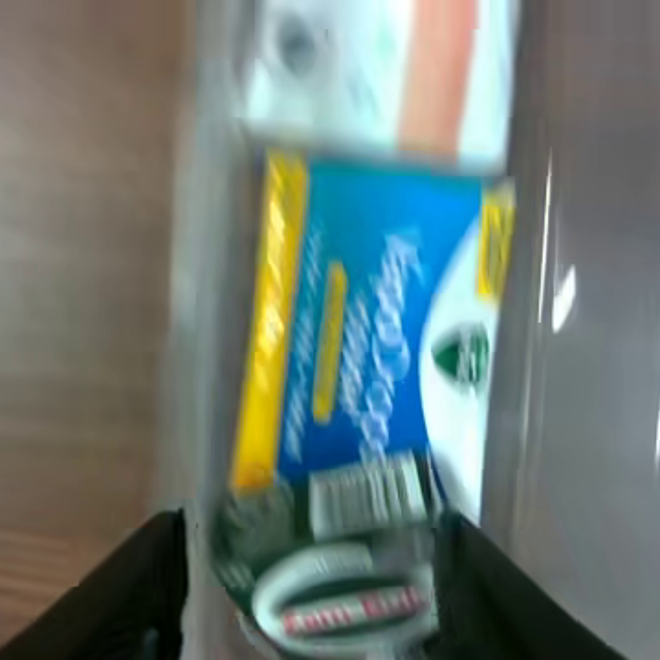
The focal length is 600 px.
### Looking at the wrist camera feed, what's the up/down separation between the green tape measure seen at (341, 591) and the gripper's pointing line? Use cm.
5.9 centimeters down

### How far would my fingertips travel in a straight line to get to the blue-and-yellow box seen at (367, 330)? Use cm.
around 8.9 centimeters

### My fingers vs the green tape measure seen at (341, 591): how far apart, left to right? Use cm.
0.8 centimeters to the right

